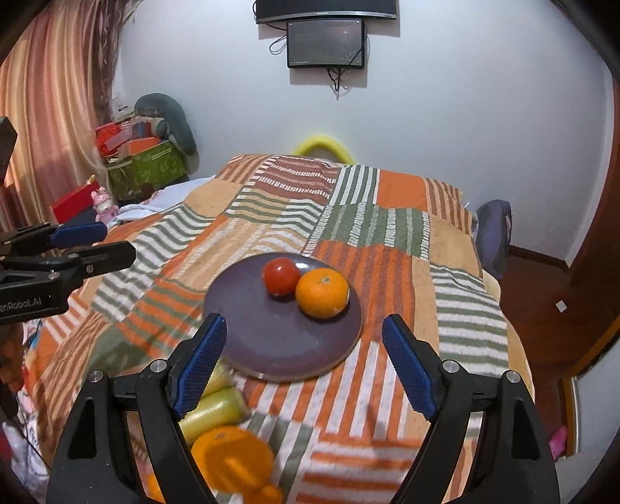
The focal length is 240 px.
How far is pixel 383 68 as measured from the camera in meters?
0.880

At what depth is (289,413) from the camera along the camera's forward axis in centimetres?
19.6

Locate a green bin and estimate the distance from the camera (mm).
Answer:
(147, 163), 1186 mm

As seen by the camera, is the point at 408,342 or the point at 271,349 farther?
the point at 271,349

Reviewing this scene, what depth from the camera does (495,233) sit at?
972 mm

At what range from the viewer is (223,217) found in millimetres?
462

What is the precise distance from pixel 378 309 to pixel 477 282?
0.720ft

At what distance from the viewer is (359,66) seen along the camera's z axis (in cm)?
86.0

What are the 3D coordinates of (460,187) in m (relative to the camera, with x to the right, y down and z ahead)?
(0.913, -0.404, 1.136)

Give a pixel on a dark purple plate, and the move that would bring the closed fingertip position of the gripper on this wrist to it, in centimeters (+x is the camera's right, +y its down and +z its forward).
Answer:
[271, 333], offset (-3.8, 5.2, 13.9)

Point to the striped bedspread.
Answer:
(387, 240)

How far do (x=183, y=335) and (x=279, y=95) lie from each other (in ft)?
4.329

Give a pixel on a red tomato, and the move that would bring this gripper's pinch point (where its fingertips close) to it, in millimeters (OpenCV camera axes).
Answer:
[281,277], offset (-27, -11, 163)

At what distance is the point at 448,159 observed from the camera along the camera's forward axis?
106.9 cm

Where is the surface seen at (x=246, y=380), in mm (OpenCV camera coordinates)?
(-59, 128, 222)

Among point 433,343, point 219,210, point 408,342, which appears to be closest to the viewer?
point 408,342

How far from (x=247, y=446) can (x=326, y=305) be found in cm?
17.3

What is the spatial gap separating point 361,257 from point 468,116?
46.79 inches

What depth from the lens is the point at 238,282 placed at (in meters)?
0.314

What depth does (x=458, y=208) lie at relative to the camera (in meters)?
0.461

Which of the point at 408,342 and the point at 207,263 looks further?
the point at 207,263
